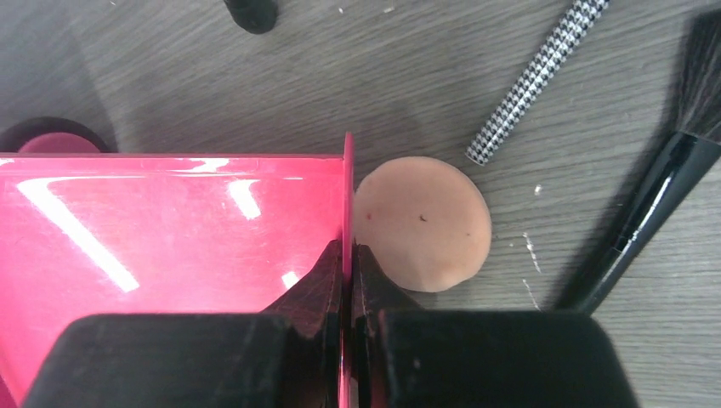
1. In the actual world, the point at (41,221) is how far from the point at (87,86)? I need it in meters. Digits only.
0.128
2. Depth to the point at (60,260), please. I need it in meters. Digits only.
0.165
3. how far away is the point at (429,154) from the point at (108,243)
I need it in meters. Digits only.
0.146
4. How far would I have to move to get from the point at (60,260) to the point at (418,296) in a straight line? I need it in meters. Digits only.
0.164
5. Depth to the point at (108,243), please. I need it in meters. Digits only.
0.162
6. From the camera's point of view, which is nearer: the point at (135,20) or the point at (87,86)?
point at (135,20)
